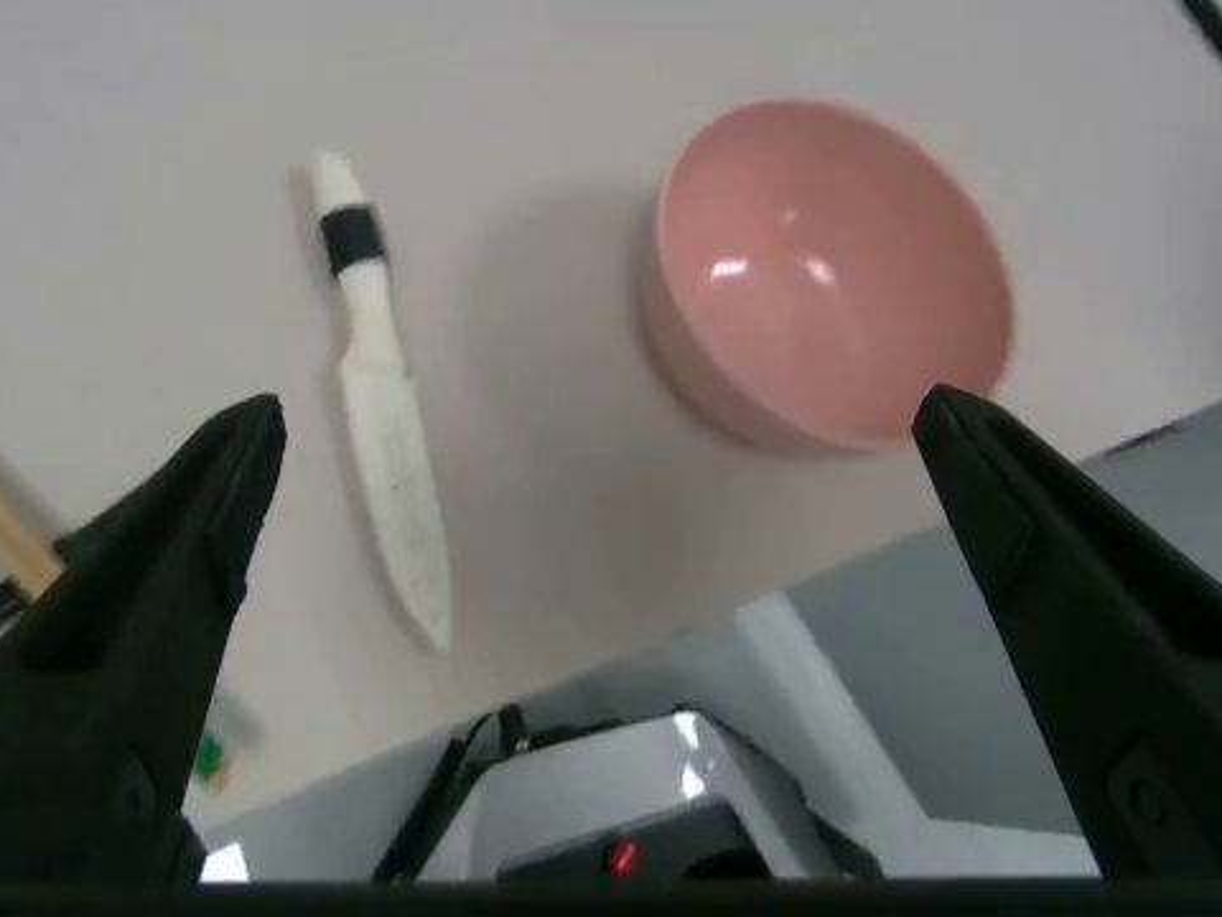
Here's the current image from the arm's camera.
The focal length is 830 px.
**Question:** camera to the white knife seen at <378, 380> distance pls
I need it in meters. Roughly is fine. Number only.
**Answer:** 0.32

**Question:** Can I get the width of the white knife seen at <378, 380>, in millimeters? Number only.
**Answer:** 27

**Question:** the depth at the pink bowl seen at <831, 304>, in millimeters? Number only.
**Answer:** 371

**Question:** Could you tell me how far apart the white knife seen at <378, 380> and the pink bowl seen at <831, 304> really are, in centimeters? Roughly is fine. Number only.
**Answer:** 20

